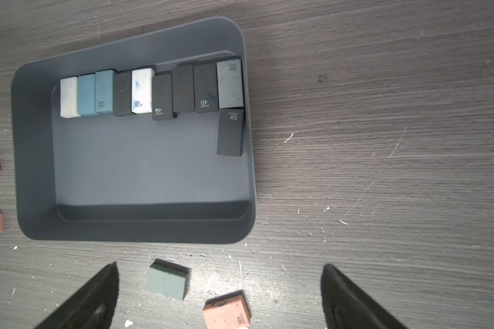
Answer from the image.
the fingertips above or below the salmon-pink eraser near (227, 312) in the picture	Above.
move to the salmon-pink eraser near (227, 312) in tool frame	0.2 cm to the right, 14.1 cm down, 6.1 cm forward.
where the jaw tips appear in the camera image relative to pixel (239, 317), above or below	Above.
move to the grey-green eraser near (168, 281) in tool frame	6.2 cm to the left, 13.1 cm down, 8.4 cm forward.
